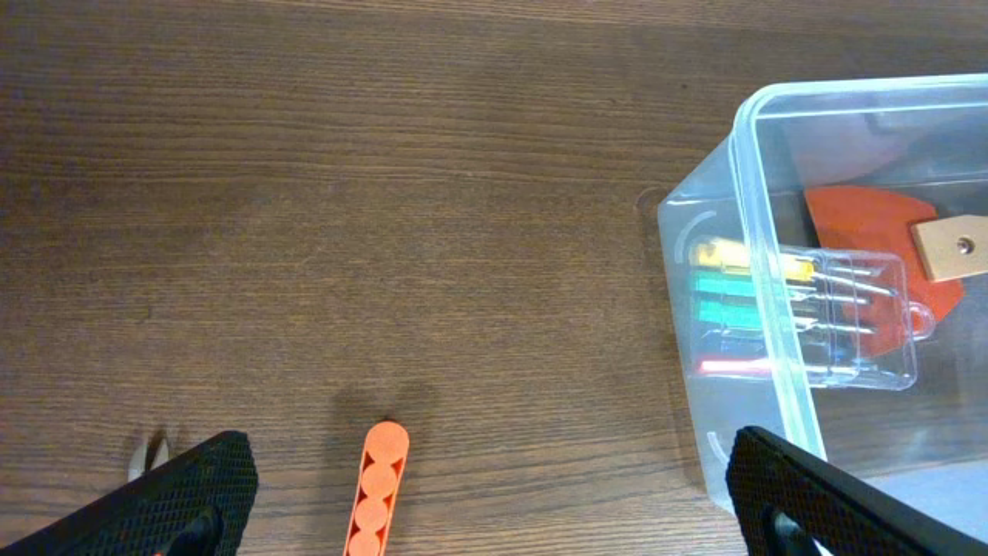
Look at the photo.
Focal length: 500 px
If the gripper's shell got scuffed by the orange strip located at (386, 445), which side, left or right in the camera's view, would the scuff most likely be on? Left.
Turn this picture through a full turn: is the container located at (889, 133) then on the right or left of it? Right.
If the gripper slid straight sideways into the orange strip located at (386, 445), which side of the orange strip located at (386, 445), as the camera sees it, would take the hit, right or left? Right.
